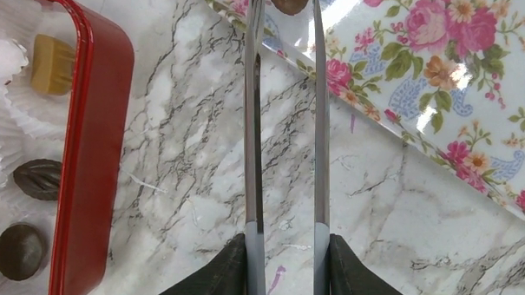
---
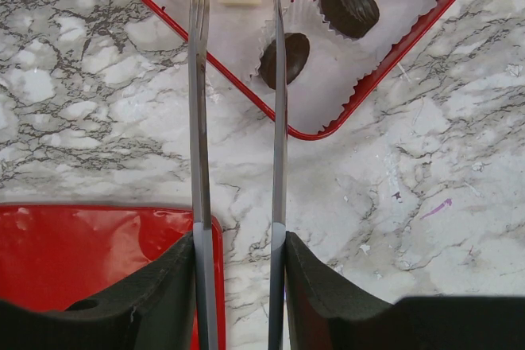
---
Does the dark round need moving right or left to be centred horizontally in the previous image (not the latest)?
right

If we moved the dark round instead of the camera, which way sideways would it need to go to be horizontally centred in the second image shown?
left

